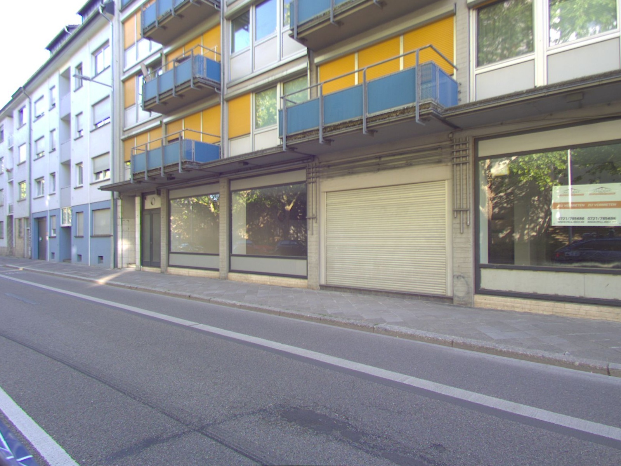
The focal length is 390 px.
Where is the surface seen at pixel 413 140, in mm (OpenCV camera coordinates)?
(2289, -2002, 8696)

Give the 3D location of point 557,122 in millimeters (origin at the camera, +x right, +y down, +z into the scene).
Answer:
(4437, -1927, 7079)

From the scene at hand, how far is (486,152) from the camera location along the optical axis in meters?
7.79

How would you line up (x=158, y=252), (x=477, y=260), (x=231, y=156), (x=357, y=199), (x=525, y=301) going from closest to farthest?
(x=525, y=301) < (x=477, y=260) < (x=357, y=199) < (x=231, y=156) < (x=158, y=252)

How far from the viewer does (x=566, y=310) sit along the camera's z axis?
273 inches

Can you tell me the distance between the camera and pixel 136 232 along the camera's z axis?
1715cm

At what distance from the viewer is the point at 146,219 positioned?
16883 mm

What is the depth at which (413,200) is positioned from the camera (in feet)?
28.8

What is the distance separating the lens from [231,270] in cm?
1297

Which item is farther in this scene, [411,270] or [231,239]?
[231,239]

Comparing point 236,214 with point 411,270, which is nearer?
point 411,270

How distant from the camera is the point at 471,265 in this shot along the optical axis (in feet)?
25.8

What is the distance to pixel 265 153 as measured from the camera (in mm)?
10338

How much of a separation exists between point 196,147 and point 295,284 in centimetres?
543

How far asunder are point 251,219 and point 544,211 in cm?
1232

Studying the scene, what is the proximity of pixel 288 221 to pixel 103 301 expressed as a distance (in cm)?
1227

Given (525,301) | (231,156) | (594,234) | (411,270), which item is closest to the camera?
(525,301)

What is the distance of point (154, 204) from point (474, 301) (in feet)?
43.9

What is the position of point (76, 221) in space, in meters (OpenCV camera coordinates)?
(-13.71, -0.63, 22.35)

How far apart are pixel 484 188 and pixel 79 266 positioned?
2170 centimetres

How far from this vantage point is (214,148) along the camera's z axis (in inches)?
511

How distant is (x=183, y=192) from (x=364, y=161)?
26.9 ft

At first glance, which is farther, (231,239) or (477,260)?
(231,239)
